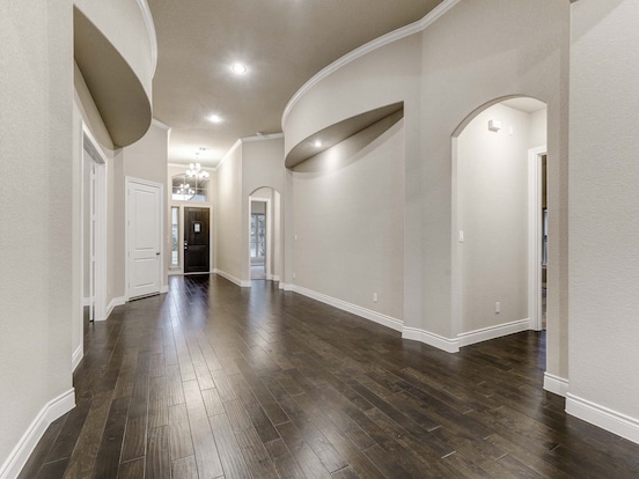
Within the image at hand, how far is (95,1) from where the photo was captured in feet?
7.54

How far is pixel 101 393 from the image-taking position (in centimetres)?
235

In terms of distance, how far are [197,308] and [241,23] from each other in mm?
4159

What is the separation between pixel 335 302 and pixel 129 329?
310 cm

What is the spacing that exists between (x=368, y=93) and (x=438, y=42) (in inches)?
36.0

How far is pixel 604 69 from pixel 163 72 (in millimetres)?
4887

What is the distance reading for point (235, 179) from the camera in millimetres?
8224

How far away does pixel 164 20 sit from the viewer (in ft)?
11.0

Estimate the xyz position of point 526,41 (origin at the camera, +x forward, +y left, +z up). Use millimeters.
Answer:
(2612, -1673, 1613)

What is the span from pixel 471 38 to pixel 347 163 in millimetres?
2414

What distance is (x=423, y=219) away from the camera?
3561 millimetres

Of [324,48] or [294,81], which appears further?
[294,81]

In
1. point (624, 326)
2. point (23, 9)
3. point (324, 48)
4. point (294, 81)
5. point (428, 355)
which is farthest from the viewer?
point (294, 81)

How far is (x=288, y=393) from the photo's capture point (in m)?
2.40

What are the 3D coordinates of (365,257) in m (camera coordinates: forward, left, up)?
(4.72, -0.67, -0.27)

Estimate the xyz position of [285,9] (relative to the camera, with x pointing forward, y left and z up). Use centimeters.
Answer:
(325, 36, 238)

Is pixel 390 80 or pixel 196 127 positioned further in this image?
pixel 196 127

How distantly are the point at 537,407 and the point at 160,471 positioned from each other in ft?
8.00

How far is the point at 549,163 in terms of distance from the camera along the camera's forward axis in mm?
2478

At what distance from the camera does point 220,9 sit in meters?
3.25

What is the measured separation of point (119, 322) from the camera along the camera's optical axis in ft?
14.3

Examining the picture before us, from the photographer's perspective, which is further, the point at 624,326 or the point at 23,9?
the point at 624,326

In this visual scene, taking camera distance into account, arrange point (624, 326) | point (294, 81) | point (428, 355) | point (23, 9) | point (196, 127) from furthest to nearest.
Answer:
point (196, 127)
point (294, 81)
point (428, 355)
point (624, 326)
point (23, 9)
